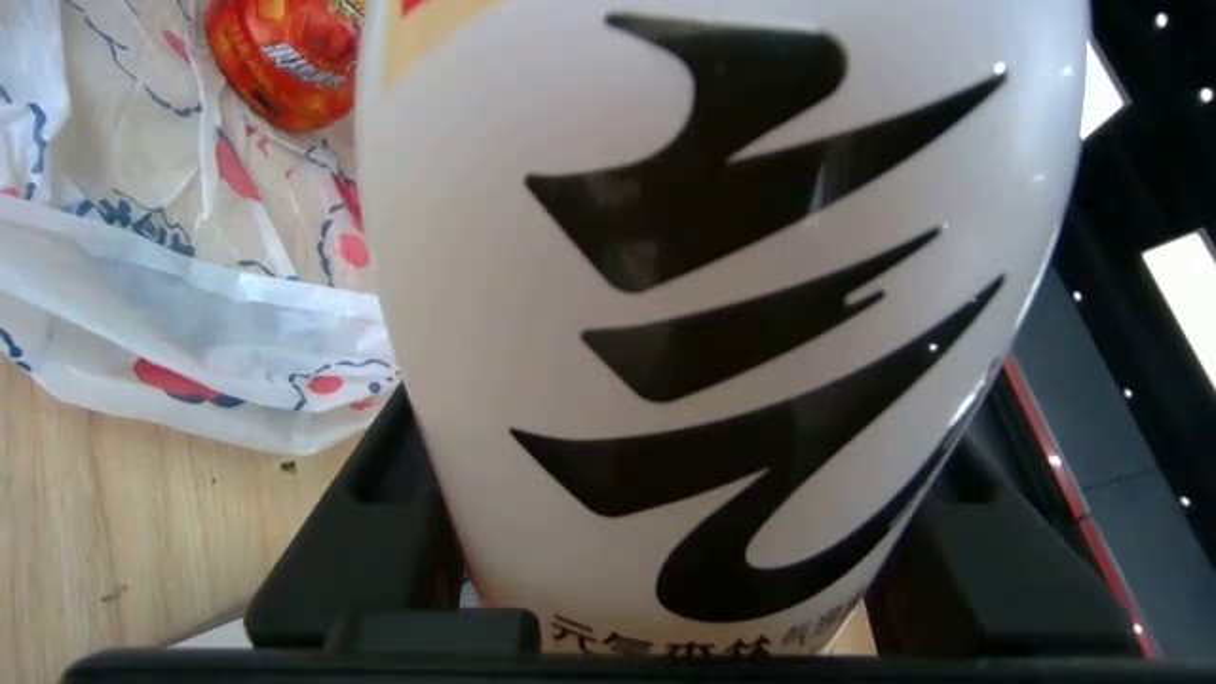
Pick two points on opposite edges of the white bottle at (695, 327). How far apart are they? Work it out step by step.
Physical size: about 6.1 cm
Edge pixels: (390, 327), (1013, 327)
Size in pixels = 1013 - 390 = 623 px
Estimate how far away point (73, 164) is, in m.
0.18
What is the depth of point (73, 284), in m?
0.15
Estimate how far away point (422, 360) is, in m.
0.06
